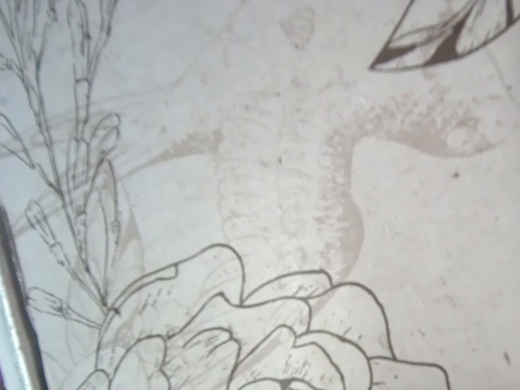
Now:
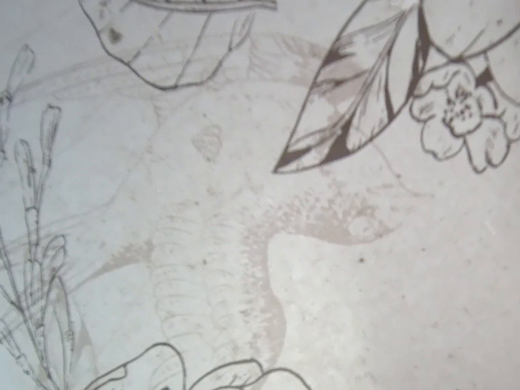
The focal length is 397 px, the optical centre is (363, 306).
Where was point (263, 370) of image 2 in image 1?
[332, 283]
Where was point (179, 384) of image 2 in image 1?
[236, 290]
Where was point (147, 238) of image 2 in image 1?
[217, 127]
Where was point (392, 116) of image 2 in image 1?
[511, 20]
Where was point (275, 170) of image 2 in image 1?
[372, 67]
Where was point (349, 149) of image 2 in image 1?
[458, 52]
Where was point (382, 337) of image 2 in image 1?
[467, 260]
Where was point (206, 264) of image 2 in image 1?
[282, 162]
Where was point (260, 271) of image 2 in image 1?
[341, 176]
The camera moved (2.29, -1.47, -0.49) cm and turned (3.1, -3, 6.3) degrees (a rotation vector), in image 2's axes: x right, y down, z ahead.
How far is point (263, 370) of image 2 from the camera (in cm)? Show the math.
Same point in image 1: (332, 283)
Lens distortion: small
With the camera's turn undone = (332, 283) rotated by (-3.1, 3, -6.3) degrees = (352, 307)
Disparity in x = 352 - 263 = 89 px
Pixels from centre = 352 - 363 = -11 px
Depth = (focal length * move right - pixels from centre * move ahead) / disparity = (397 * 2.29 - (-11) * (-0.49)) / 89 = (909.13 - 5.39) / 89 = 903.74 / 89 = 10.2 cm
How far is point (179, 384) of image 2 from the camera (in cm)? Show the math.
Same point in image 1: (236, 290)
Lens distortion: small
With the camera's turn undone = (236, 290) rotated by (-3.1, 3, -6.3) degrees = (259, 324)
Disparity in x = 259 - 179 = 80 px
Pixels from centre = 259 - 363 = -104 px
Depth = (focal length * move right - pixels from centre * move ahead) / disparity = (397 * 2.29 - (-104) * (-0.49)) / 80 = (909.13 - 50.96) / 80 = 858.17 / 80 = 10.7 cm
